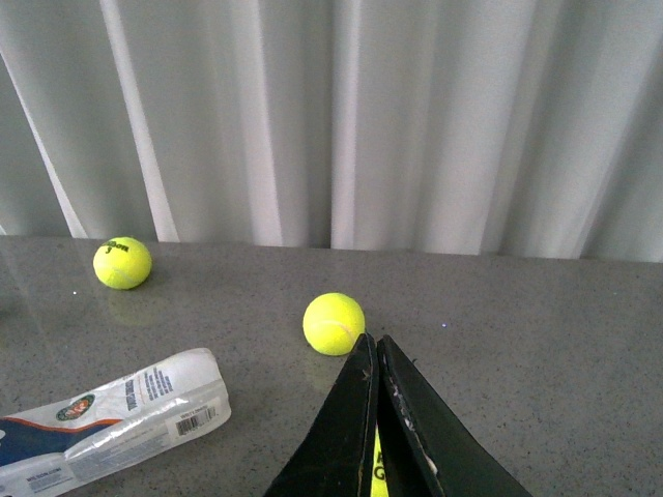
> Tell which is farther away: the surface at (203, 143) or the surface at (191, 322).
The surface at (203, 143).
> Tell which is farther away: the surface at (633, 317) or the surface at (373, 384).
The surface at (633, 317).
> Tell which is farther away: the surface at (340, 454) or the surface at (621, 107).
The surface at (621, 107).
